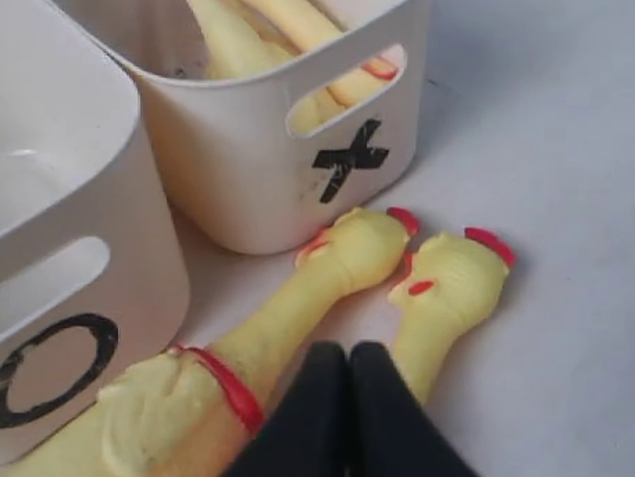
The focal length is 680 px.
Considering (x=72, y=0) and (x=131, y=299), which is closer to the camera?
(x=131, y=299)

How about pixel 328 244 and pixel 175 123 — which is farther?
pixel 328 244

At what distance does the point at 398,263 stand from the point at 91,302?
0.159 meters

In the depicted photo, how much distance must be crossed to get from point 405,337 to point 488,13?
34.2 centimetres

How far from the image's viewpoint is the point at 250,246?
1.323 ft

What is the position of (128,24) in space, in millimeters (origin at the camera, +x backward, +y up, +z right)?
(-507, 158, -139)

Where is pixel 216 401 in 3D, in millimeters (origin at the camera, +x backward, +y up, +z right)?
(-288, -67, -42)

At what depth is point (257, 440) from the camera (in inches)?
3.35

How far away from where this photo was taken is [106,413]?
0.269 meters

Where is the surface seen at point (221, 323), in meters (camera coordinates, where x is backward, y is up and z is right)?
(-0.387, -0.047, -0.053)

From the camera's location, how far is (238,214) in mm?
378

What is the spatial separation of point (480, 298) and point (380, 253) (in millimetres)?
57

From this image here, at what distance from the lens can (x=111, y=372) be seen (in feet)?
1.127

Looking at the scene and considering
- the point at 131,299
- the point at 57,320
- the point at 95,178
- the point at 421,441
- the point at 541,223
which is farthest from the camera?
the point at 541,223

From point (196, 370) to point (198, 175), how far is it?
0.112 m

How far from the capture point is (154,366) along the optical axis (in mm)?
285

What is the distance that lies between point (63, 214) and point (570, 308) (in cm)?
26.0

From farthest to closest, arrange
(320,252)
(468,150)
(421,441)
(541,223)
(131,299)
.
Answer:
(468,150)
(541,223)
(320,252)
(131,299)
(421,441)

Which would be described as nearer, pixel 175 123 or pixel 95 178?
pixel 95 178

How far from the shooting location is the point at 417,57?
14.60 inches

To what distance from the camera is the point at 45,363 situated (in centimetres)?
30.7

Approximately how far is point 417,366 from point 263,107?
0.139 m

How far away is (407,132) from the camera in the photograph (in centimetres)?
41.2
